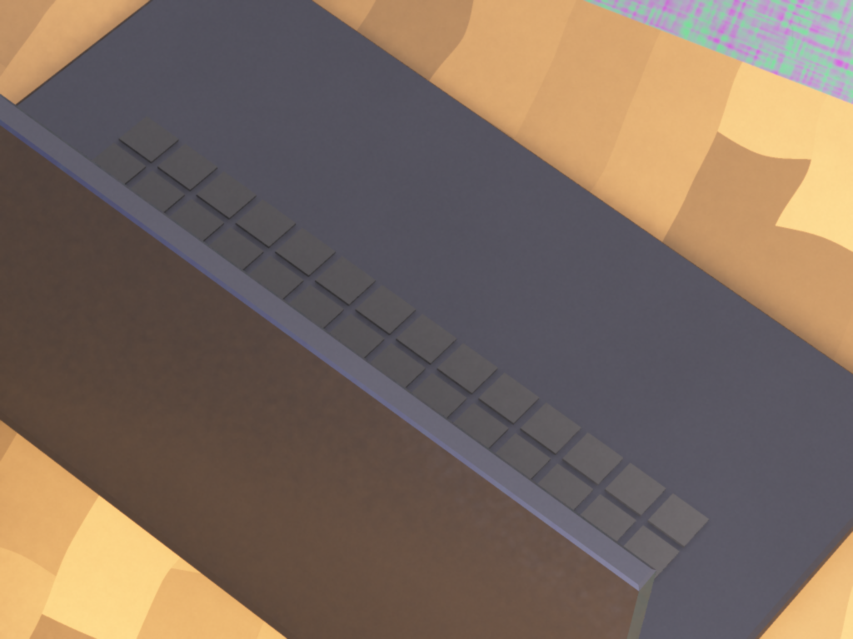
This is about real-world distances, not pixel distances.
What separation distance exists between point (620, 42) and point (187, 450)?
0.348m

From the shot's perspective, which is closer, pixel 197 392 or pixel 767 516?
pixel 197 392

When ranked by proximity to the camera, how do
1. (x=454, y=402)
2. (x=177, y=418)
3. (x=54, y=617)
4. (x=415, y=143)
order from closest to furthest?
(x=177, y=418), (x=54, y=617), (x=454, y=402), (x=415, y=143)

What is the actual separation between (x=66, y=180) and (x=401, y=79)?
335 mm

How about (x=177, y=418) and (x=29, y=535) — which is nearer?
(x=177, y=418)

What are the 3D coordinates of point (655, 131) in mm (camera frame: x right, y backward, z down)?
(90, -1246, -75)

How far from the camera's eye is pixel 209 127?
1190 millimetres

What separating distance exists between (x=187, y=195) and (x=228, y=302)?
28.2cm

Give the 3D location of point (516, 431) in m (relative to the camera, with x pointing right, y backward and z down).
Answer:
(0.032, -1.127, 0.040)

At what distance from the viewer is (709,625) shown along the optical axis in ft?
3.577

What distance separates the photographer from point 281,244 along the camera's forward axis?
116.2 cm

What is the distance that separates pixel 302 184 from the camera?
1181 millimetres

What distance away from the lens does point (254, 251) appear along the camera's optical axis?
1.156 meters

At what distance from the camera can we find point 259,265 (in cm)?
115.4

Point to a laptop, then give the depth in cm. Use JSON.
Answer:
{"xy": [426, 300], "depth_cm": 115.7}

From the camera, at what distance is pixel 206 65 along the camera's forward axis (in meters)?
1.209

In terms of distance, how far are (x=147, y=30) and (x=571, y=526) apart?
42.5 cm

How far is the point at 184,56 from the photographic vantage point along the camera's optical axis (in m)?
1.210
